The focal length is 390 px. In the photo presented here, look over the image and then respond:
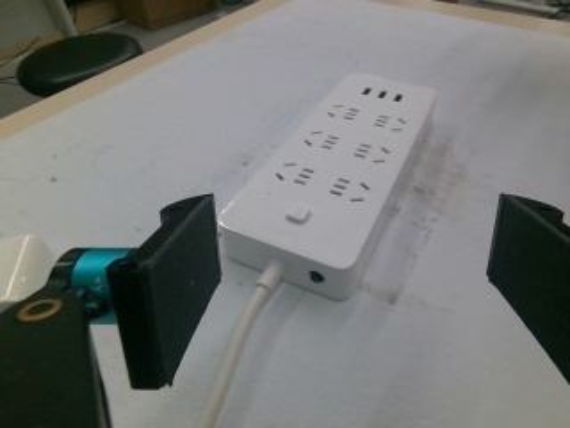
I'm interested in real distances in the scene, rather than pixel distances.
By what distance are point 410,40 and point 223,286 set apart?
40.8 centimetres

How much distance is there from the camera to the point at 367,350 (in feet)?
0.649

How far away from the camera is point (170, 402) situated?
7.47 inches

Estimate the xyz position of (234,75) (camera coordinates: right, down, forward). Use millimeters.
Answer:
(-55, -152, 431)

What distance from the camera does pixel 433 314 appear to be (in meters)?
0.208

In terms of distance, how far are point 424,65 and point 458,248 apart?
0.273 m

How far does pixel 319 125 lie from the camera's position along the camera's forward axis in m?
0.296

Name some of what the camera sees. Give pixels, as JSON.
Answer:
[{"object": "white cable", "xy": [239, 345]}]

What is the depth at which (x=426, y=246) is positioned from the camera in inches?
9.53

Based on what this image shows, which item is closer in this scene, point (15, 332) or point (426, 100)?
point (15, 332)

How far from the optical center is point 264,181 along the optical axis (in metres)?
0.253

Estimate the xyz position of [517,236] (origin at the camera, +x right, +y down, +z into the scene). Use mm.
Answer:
(58, 6, 91)

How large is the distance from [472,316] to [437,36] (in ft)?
1.342

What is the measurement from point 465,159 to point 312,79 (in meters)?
0.191

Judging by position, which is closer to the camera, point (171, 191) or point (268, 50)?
point (171, 191)

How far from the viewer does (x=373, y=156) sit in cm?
26.5

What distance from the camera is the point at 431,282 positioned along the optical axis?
0.732 ft

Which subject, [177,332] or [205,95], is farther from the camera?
[205,95]
